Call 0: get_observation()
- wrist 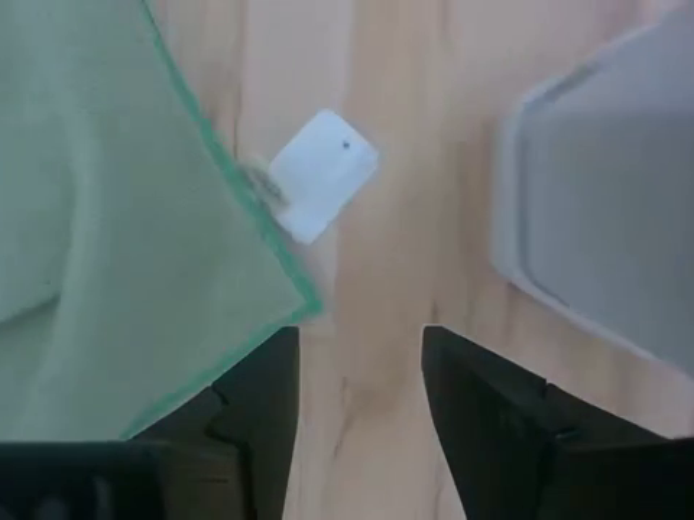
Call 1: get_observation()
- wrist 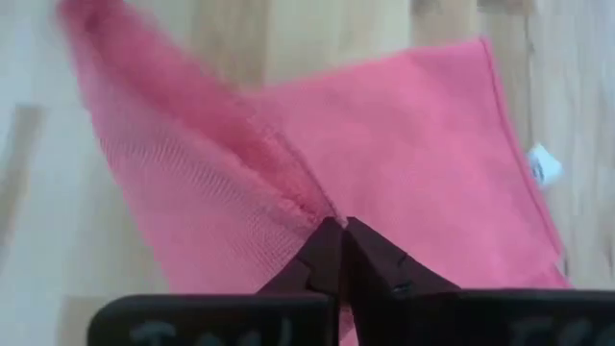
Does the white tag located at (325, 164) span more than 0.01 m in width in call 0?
yes
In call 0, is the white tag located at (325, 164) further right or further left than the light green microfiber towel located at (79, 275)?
right
